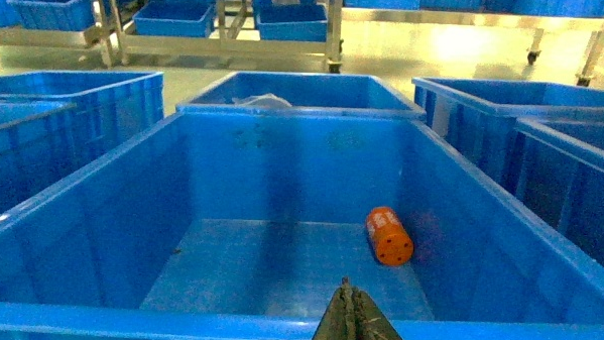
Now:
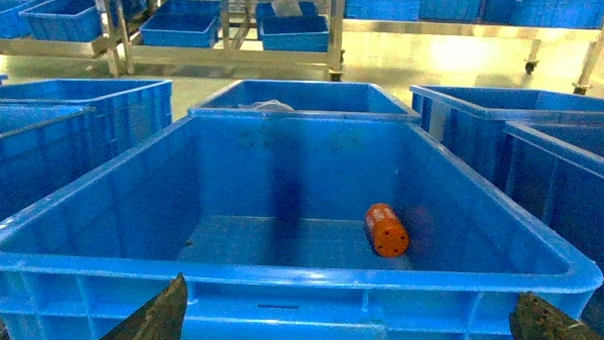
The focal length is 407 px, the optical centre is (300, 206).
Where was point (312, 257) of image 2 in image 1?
[309, 267]
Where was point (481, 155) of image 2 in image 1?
[489, 154]
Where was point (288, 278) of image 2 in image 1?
[278, 335]
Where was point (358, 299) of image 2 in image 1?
out of view
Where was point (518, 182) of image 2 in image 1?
[530, 183]
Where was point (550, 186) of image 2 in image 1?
[567, 190]
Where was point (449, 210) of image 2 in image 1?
[461, 221]
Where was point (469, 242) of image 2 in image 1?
[485, 261]
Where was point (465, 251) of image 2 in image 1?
[480, 270]
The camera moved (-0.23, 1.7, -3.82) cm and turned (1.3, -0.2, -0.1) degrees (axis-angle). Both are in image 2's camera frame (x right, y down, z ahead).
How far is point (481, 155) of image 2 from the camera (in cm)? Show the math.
In image 1: (489, 154)
Lens distortion: small
Corrected for the turn = (489, 154) rotated by (-1.3, 0.2, 0.1) degrees = (490, 164)
Parallax in x = 490 - 481 = 9 px, too small to triangulate
Estimated depth ≈ 63.3 cm
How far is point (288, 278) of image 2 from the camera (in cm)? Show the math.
In image 1: (278, 335)
Lens distortion: small
Corrected for the turn = (278, 335) rotated by (-1.3, 0.2, 0.1) degrees = (279, 345)
Parallax in y = 345 - 278 = 67 px
Pixels from centre = 345 - 206 = 139 px
Depth = (focal length × move down - pixels from centre × move ahead) / parallax = (407 × 1.7 - 139 × (-3.82)) / 67 = (691.9 - (-530.98)) / 67 = 1222.88 / 67 = 18.3 cm
